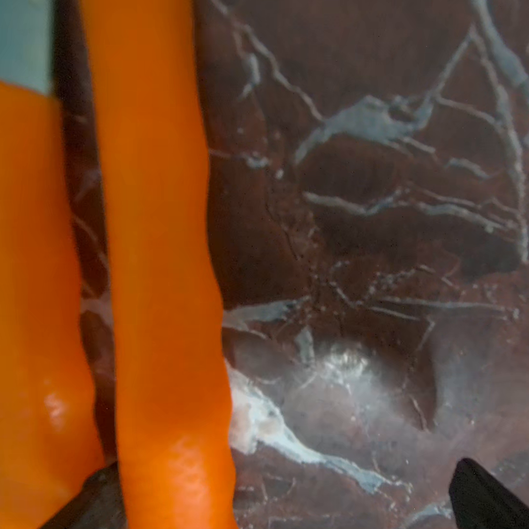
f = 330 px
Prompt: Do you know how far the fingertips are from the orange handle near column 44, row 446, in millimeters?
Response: 62 mm.

